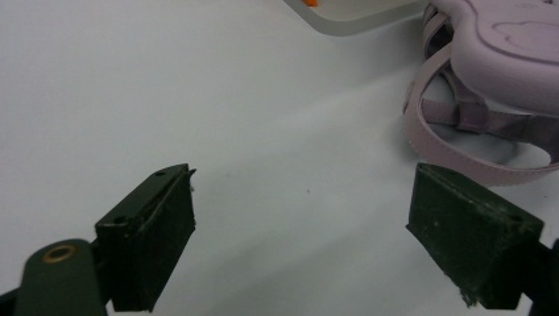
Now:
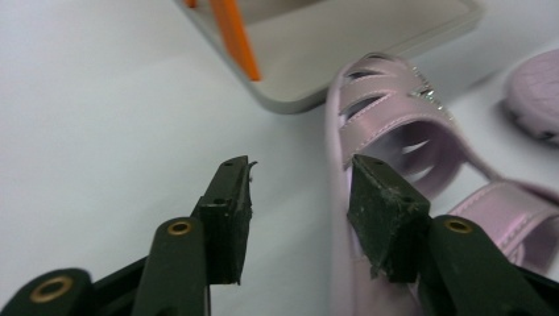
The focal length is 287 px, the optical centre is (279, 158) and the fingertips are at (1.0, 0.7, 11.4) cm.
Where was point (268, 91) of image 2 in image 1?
[325, 14]
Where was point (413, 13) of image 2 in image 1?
out of view
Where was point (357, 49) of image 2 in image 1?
out of view
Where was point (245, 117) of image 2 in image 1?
[300, 48]
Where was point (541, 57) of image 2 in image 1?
out of view
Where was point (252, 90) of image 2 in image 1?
[308, 14]
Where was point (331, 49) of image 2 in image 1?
out of view
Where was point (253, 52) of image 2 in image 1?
out of view
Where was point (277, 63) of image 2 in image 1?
out of view
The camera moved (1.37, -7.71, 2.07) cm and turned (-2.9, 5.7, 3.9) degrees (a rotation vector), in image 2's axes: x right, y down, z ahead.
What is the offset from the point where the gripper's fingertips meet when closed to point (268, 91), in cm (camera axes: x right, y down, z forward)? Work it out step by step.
In image 1: (325, 14)
Lens distortion: small
With the camera's turn undone = (325, 14) rotated by (2.9, -5.7, -3.9) degrees = (286, -5)
Shift in y = -5 - 91 = -96 px
Pixels from centre = -5 - 158 = -163 px
Depth = (focal length * move down - pixels from centre * move ahead) / shift = (287 * (-7.71) - (-163) * 2.07) / (-96) = (-2212.77 - (-337.41)) / (-96) = -1875.36 / (-96) = 19.5 cm
Right of the camera = (x - centre x) * depth / focal length = (268 - 279) * 19.5 / 287 = -0.7 cm
Down from the camera = (y - centre y) * depth / focal length = (91 - 158) * 19.5 / 287 = -4.6 cm
From the fingertips = (right, down, depth) - fingertips = (-0.7, -4.6, 19.5) - (1.0, 0.7, 11.4) = (-1.7, -5.3, 8.1) cm
Between the fingers? no
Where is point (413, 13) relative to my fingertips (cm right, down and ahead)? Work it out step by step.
In image 1: out of view, so can't triangulate
Depth ≈ 26.4 cm
Right of the camera = (x - centre x) * depth / focal length = (413 - 279) * 26.4 / 287 = 12.3 cm
Down from the camera = (y - centre y) * depth / focal length = (13 - 158) * 26.4 / 287 = -13.3 cm
From the fingertips = (right, down, depth) - fingertips = (12.3, -13.3, 26.4) - (1.0, 0.7, 11.4) = (11.3, -14.0, 15.0) cm
Between the fingers? no
